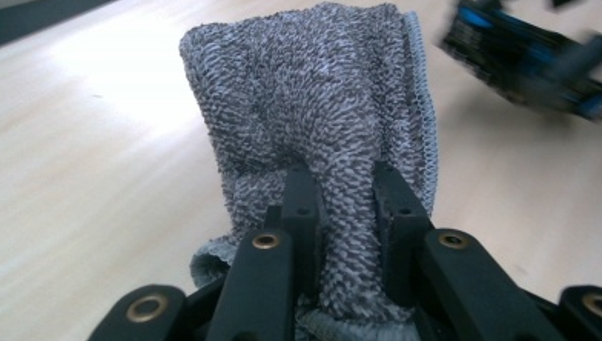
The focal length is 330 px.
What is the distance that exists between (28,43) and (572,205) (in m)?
0.470

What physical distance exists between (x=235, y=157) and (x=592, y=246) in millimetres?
216

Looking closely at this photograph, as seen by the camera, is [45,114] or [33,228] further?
[45,114]

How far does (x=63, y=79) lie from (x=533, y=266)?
1.233 ft

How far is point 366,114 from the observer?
10.6 centimetres

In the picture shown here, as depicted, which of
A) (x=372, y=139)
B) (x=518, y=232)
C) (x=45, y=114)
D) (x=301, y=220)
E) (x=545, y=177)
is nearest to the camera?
(x=301, y=220)

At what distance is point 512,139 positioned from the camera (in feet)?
0.801

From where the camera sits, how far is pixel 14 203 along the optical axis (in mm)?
215

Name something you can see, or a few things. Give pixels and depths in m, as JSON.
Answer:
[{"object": "car", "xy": [536, 56], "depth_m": 0.170}, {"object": "cloth", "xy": [314, 82], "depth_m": 0.108}]

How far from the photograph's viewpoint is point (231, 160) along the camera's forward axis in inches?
4.98

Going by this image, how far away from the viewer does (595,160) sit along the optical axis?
0.232 metres

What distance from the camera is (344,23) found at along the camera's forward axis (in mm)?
124

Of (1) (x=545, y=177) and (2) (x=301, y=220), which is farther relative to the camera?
(1) (x=545, y=177)

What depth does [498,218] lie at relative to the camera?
8.09 inches

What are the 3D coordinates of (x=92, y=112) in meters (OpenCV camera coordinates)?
(-0.163, -0.045, 0.263)

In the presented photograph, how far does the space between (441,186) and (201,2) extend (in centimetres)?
31.5

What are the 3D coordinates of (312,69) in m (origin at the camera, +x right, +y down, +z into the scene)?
(0.004, -0.033, 0.110)

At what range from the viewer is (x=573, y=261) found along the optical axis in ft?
0.619
